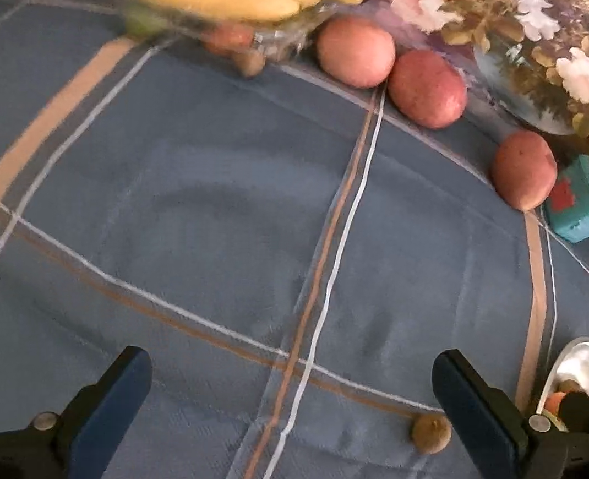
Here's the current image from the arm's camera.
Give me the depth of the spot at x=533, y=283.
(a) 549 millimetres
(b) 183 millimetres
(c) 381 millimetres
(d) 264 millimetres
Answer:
d
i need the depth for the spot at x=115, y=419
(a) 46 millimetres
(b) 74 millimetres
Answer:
b
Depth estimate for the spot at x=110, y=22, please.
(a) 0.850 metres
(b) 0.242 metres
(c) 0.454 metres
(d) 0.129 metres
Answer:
b
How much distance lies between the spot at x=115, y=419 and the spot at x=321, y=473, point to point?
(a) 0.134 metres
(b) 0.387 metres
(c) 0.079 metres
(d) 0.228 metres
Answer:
a
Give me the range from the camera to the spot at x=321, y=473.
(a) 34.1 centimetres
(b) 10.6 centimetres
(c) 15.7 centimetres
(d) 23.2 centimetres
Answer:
c
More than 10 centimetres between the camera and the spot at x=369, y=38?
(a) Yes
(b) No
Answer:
a
